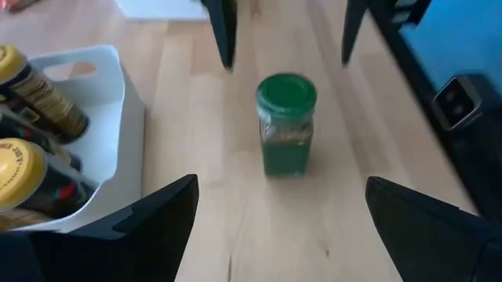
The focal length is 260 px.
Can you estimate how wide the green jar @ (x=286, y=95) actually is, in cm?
The width of the green jar @ (x=286, y=95) is 4.1 cm.
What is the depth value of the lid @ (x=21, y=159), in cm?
Along the camera's viewing axis, the lid @ (x=21, y=159) is 16.5 cm out.
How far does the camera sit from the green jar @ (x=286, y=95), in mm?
Looking through the camera, the green jar @ (x=286, y=95) is about 183 mm away.
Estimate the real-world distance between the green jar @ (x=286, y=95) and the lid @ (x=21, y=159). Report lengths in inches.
As the crow flies, the green jar @ (x=286, y=95) to the lid @ (x=21, y=159) is 7.2 in.
